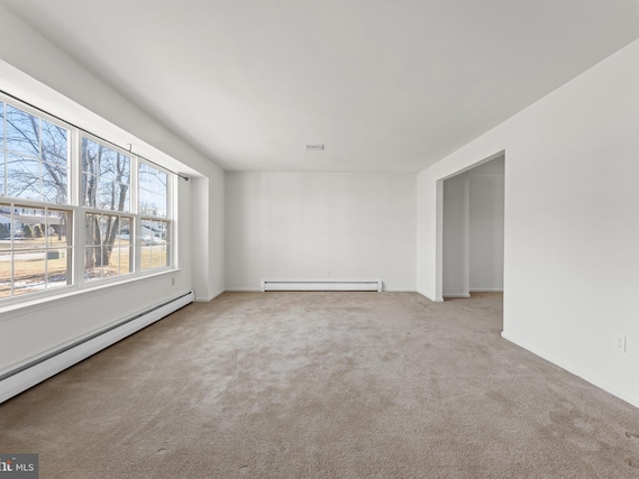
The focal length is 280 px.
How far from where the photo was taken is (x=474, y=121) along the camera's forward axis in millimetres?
3285

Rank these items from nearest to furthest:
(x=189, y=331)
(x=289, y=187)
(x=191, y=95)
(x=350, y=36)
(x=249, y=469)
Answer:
1. (x=249, y=469)
2. (x=350, y=36)
3. (x=191, y=95)
4. (x=189, y=331)
5. (x=289, y=187)

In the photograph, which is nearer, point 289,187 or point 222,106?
point 222,106

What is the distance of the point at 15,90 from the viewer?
204 cm

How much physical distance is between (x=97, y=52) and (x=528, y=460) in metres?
3.83

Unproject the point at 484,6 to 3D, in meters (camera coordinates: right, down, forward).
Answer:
(0.97, -1.38, 1.63)

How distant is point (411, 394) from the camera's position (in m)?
2.06

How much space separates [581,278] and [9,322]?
446cm

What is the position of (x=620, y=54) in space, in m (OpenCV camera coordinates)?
(2.21, -1.36, 2.02)

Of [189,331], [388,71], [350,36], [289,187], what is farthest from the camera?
[289,187]

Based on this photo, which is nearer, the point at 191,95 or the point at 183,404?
the point at 183,404

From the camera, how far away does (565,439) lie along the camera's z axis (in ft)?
5.25

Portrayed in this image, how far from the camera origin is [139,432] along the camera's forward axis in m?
1.64

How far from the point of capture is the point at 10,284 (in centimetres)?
214

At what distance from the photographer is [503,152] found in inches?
132

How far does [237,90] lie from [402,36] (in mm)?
1518

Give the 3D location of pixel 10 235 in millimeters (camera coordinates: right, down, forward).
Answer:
(-2396, -34, 2148)

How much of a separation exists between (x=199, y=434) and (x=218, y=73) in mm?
2646

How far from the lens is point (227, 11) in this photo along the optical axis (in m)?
1.68

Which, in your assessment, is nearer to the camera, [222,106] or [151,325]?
[222,106]

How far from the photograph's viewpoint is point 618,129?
6.72ft

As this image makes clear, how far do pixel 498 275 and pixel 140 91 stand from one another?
699 cm

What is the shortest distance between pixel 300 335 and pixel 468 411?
1901 millimetres
